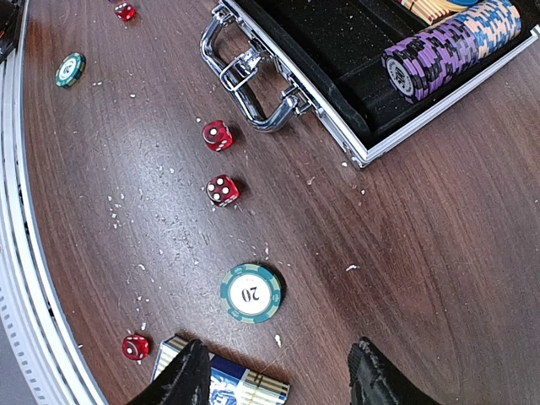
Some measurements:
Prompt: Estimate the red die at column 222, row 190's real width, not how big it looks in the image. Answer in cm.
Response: 1.7 cm

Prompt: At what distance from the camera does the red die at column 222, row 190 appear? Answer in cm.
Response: 17.6 cm

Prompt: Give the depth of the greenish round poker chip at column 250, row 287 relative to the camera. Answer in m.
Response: 0.176 m

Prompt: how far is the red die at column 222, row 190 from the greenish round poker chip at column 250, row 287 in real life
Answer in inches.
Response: 2.5 in

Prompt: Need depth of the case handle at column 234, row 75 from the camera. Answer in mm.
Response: 186 mm

